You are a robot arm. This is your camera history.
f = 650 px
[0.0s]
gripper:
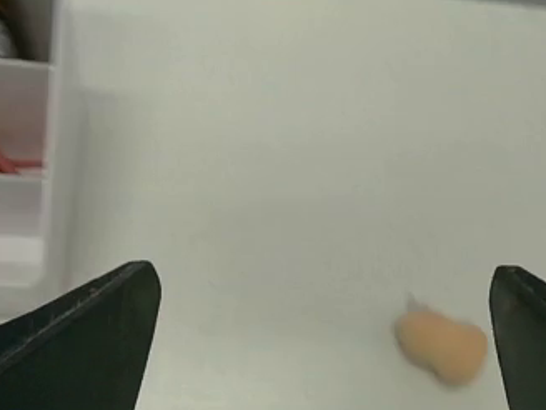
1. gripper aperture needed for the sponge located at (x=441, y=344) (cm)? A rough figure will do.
4 cm
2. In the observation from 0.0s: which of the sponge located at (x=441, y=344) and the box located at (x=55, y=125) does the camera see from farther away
the sponge
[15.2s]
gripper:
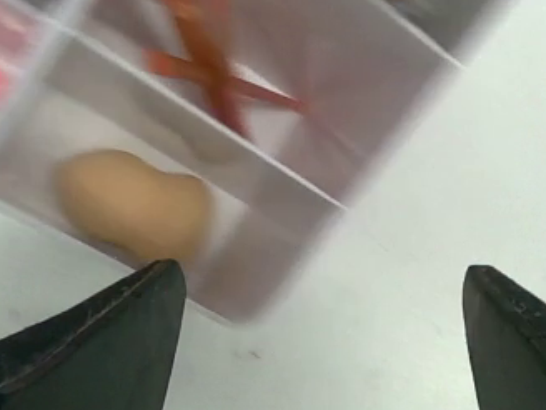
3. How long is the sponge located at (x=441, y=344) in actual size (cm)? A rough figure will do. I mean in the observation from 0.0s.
6 cm
